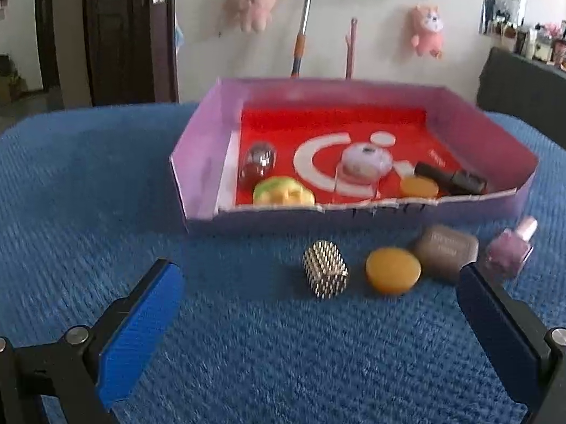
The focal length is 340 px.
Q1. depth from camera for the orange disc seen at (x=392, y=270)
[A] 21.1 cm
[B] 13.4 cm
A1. A

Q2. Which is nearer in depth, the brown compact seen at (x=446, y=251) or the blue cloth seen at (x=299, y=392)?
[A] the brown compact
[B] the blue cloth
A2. B

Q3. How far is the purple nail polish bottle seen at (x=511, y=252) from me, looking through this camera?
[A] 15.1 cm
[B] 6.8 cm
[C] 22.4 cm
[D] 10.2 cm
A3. C

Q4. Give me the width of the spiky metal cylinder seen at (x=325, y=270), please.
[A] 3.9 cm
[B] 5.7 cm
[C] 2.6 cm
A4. C

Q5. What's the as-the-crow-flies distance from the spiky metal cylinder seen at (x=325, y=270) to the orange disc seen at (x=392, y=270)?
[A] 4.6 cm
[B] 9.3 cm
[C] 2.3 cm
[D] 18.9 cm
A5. A

